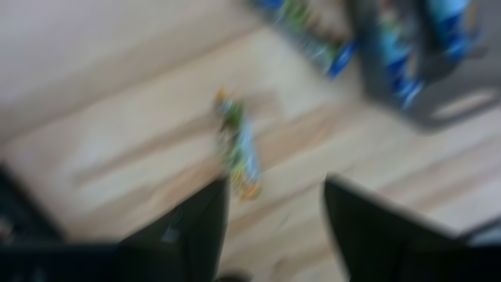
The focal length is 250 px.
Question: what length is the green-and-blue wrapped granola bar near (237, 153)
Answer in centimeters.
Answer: 12.0

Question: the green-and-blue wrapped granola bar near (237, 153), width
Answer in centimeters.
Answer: 3.5

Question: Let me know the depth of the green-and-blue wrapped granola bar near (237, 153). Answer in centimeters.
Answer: 26.0

